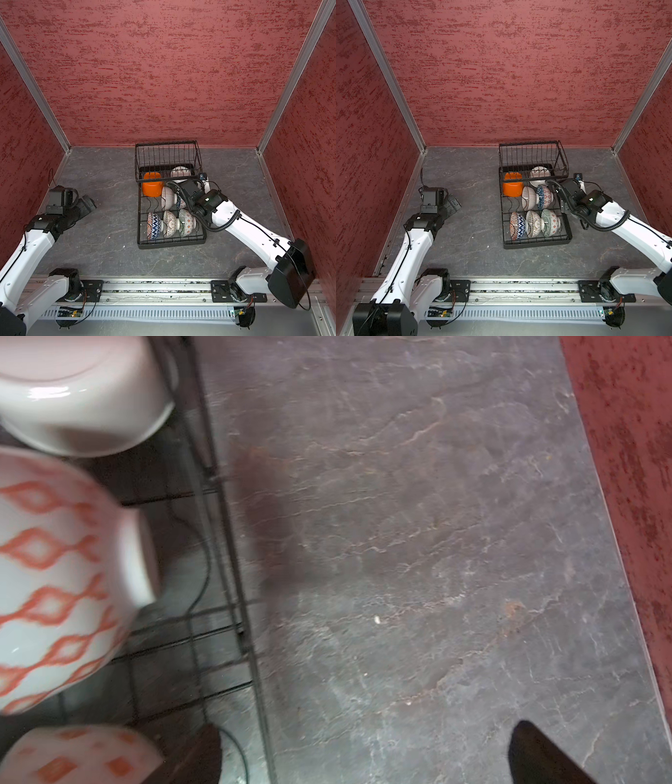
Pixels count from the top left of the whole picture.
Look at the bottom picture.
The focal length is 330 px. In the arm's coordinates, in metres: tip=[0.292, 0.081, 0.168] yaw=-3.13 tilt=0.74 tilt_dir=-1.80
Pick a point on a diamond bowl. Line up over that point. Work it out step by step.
Diamond bowl: pixel (13, 573)
Spot straight below the gripper: (316, 684)
Gap right in the image ~ -0.120 m
Gap up in the image ~ 0.048 m
Image right, in the arm's axes = (cos(yaw), sin(yaw)) = (cos(-3.13), sin(-3.13)) = (-1.000, -0.012)
Image up, in the arm's axes = (-sin(yaw), cos(yaw)) = (0.012, -1.000)
Move = gap right * image right + gap up * image up = -0.120 * (-1.000, -0.012) + 0.048 * (0.012, -1.000) = (0.121, -0.047) m
New position = tip + move = (0.292, 0.081) + (0.121, -0.047) = (0.413, 0.034) m
Length of the move = sqrt(0.121**2 + (-0.047)**2) = 0.130 m
Lined up already (within 0.02 m)? 0.130 >= 0.02, so no
